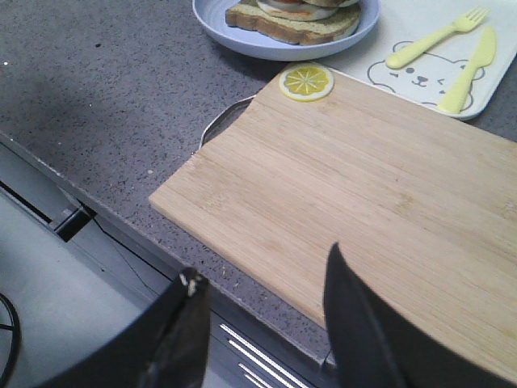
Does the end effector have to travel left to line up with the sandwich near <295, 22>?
No.
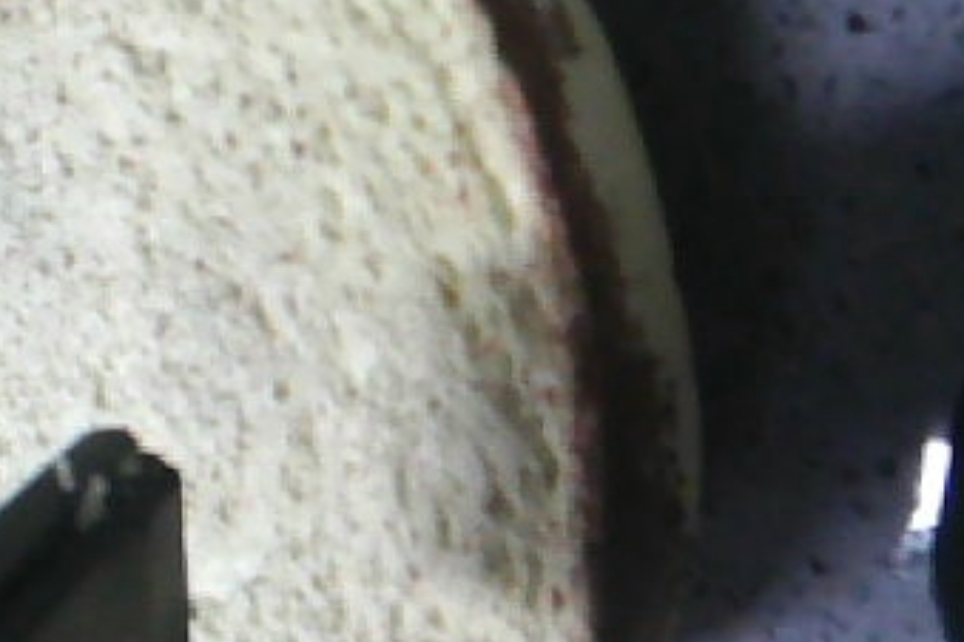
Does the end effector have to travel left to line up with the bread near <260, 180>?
Yes.
